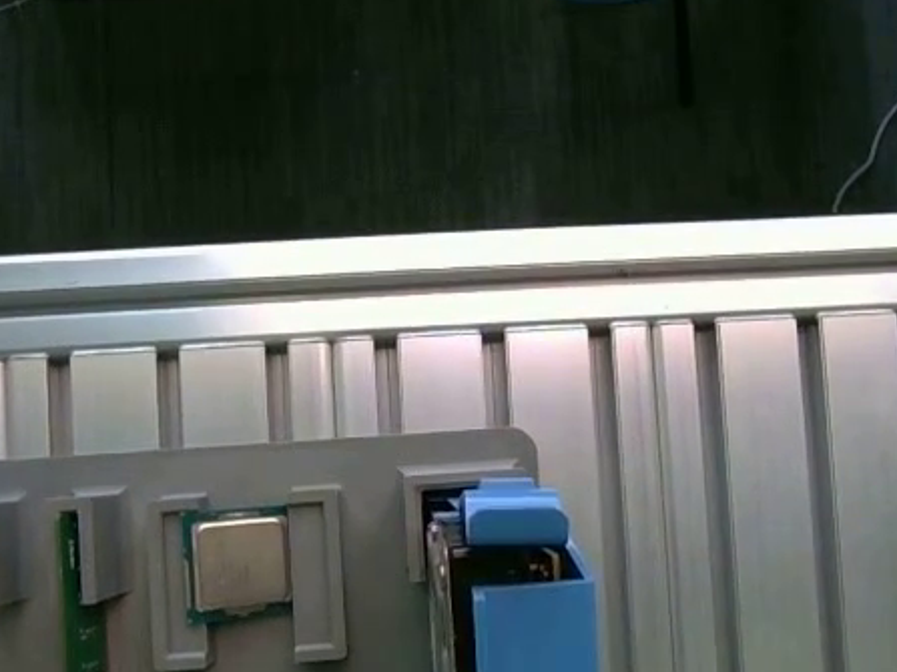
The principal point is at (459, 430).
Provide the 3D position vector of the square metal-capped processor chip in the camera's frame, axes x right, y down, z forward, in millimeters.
(-75, 46, 269)
